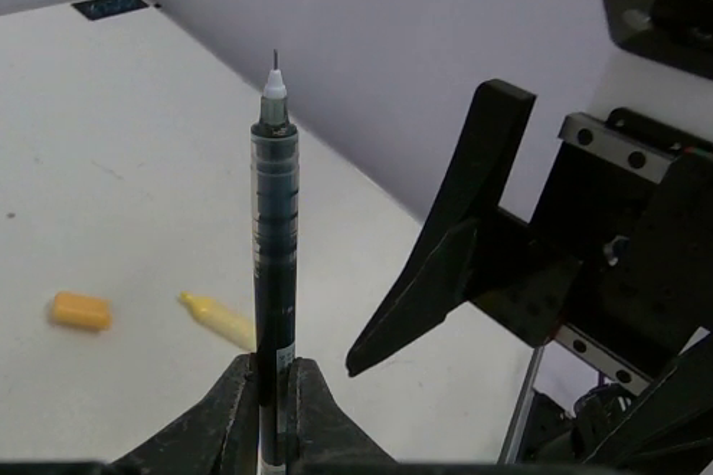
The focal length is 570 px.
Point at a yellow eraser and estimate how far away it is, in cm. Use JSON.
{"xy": [75, 310], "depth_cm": 42.9}
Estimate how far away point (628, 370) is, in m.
0.22
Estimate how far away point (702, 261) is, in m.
0.18
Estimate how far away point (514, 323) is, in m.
0.25
